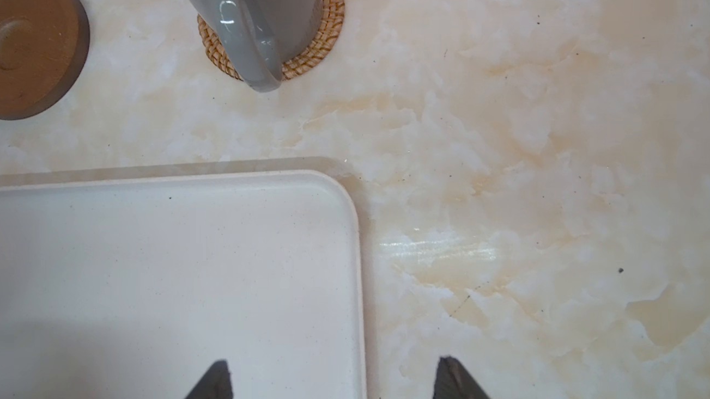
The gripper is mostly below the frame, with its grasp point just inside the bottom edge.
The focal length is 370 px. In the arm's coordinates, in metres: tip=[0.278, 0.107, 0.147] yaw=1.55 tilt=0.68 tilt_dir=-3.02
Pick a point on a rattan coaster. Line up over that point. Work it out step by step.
Rattan coaster: pixel (333, 7)
Where the gripper would land: (353, 307)
Error right in the picture ≈ -0.010 m
Error up in the picture ≈ 0.188 m
Picture right, in the arm's axes = (cos(yaw), sin(yaw)) = (cos(1.55), sin(1.55)) = (0.021, 1.000)
Picture up, in the arm's axes = (-sin(yaw), cos(yaw)) = (-1.000, 0.021)
Move = error right × picture right + error up × picture up = -0.010 × (0.021, 1.000) + 0.188 × (-1.000, 0.021) = (-0.188, -0.006) m
New position = tip + move = (0.278, 0.107) + (-0.188, -0.006) = (0.090, 0.101) m
Distance to move = √((-0.188)² + (-0.006)²) = 0.188 m
Lined up before moving (within 0.02 m)? 0.188 ≥ 0.02, so no
